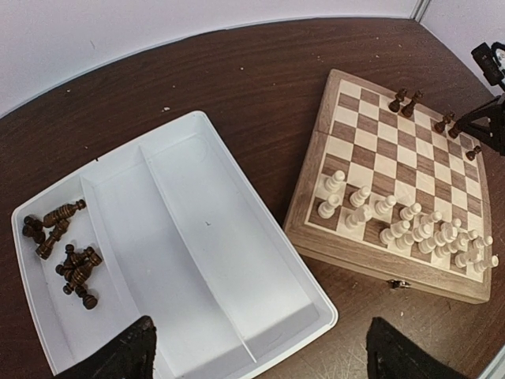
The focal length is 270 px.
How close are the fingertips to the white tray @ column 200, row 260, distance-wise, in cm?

17.8

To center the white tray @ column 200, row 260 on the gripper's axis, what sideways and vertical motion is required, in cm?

left 6.2 / down 7.9

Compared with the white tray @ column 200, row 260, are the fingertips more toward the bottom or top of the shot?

bottom

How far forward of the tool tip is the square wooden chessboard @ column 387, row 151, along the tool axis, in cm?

24.4

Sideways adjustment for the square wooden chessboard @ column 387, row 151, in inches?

right 6.2

